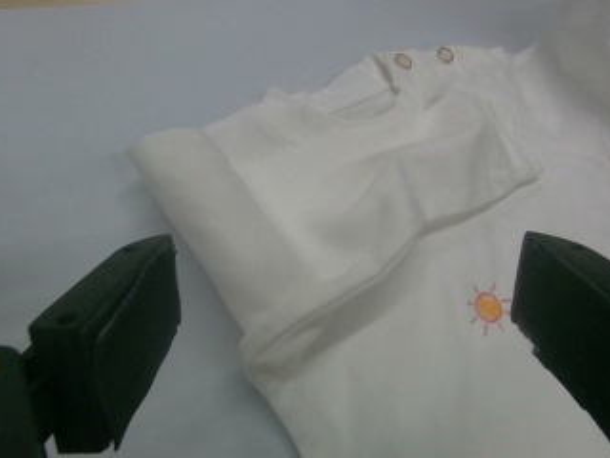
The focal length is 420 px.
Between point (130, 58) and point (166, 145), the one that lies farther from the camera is point (130, 58).
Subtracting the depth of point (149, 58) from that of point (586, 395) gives -172 millimetres.
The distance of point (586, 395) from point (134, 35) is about 282 millimetres.
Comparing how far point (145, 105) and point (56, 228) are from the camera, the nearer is point (56, 228).
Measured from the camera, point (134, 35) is 254 millimetres away.
